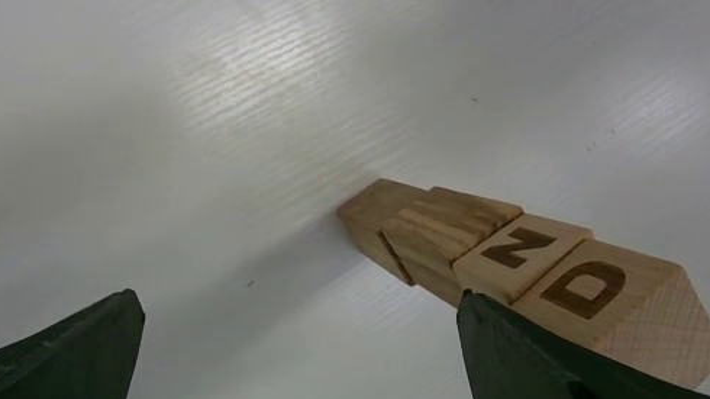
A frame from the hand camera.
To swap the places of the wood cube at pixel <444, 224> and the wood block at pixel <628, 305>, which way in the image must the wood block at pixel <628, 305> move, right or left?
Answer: Left.
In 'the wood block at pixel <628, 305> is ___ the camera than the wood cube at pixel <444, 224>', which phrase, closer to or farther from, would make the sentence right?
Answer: Closer to.
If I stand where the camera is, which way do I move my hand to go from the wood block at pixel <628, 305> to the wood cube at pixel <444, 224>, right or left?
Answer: Left.
